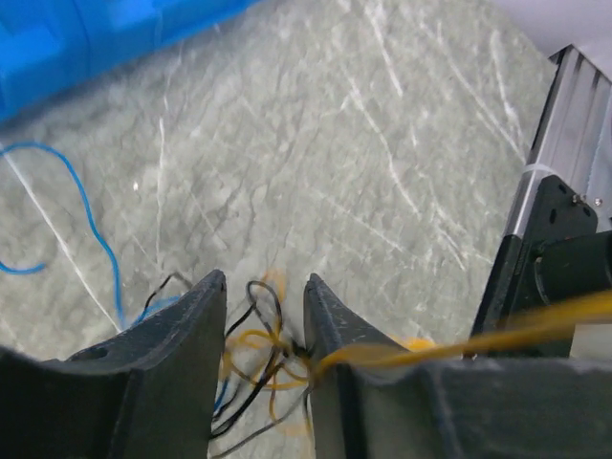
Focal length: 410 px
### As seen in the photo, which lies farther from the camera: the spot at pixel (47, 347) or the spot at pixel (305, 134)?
spot at pixel (305, 134)

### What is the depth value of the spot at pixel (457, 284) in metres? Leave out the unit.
0.321

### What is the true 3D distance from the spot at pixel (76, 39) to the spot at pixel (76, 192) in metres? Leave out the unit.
0.078

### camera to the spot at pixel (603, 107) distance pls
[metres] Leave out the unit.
0.479

